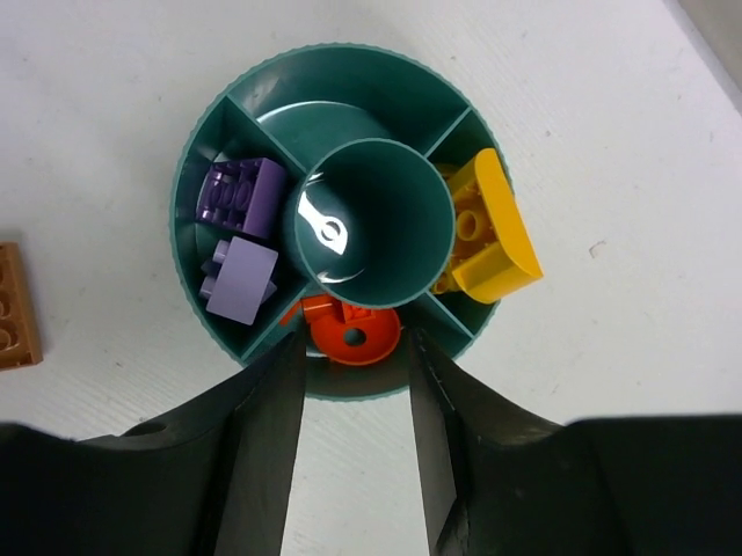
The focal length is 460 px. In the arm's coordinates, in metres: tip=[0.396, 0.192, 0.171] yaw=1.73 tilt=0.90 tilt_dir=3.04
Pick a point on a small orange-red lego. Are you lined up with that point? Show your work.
Small orange-red lego: pixel (19, 333)
Going straight down, the gripper lands at: (307, 316)
Offset right in the picture ≈ -0.143 m
Offset up in the picture ≈ -0.005 m
Picture right, in the arm's axes = (cos(yaw), sin(yaw)) = (cos(1.73), sin(1.73)) = (-0.159, 0.987)
Picture up, in the arm's axes = (-sin(yaw), cos(yaw)) = (-0.987, -0.159)
Move = offset right · picture right + offset up · picture up = -0.143 · (-0.159, 0.987) + (-0.005) · (-0.987, -0.159) = (0.028, -0.140) m
New position = tip + move = (0.396, 0.192) + (0.028, -0.140) = (0.424, 0.052) m
Distance to move = √(0.028² + (-0.140)²) = 0.143 m
Lined up (within 0.02 m)? 0.143 ≥ 0.02, so no
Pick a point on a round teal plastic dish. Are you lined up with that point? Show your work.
Round teal plastic dish: pixel (356, 115)
Going straight down, the gripper lands at: (307, 316)
Offset right in the picture ≈ 0.029 m
Offset up in the picture ≈ 0.111 m
Picture right, in the arm's axes = (cos(yaw), sin(yaw)) = (cos(1.73), sin(1.73)) = (-0.159, 0.987)
Picture up, in the arm's axes = (-sin(yaw), cos(yaw)) = (-0.987, -0.159)
Move = offset right · picture right + offset up · picture up = 0.029 · (-0.159, 0.987) + 0.111 · (-0.987, -0.159) = (-0.114, 0.011) m
New position = tip + move = (0.396, 0.192) + (-0.114, 0.011) = (0.282, 0.203) m
Distance to move = √((-0.114)² + 0.011²) = 0.115 m
Lined up (within 0.02 m)? 0.115 ≥ 0.02, so no
